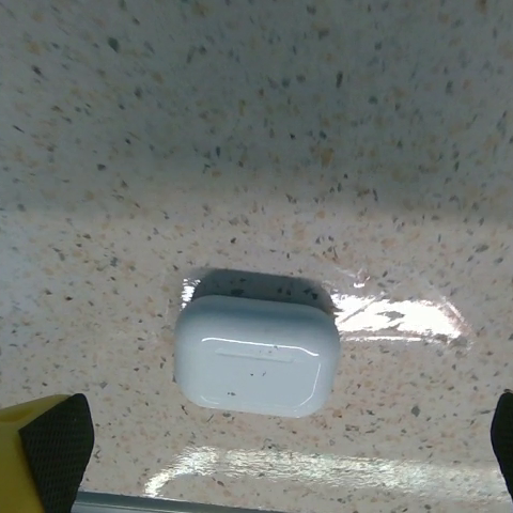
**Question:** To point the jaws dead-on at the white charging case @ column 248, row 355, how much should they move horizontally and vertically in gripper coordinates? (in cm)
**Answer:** 1.4 to the left; 2.1 down

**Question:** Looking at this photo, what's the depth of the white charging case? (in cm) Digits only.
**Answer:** 14.4

